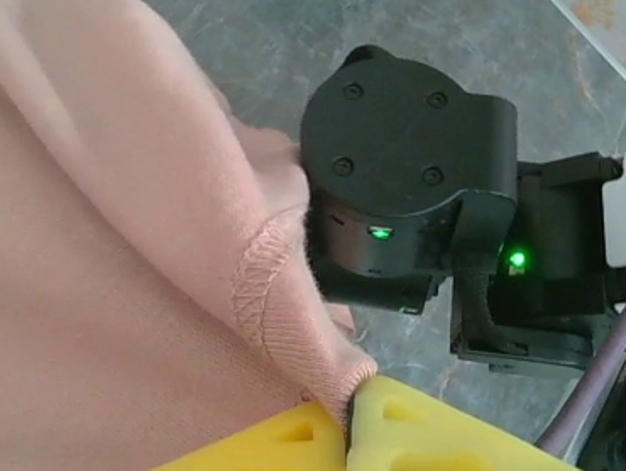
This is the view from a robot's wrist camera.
3D distance between the spot at 374,144 and the spot at 327,107: 20 millimetres.
far object the spot at 327,107 vs the spot at 401,402: The spot at 327,107.
the spot at 242,16 depth from viewpoint: 460 millimetres.
estimated 3D distance, the spot at 401,402 to the spot at 432,33: 488 millimetres.
camera-to-spot at 374,144 distance: 201 millimetres.
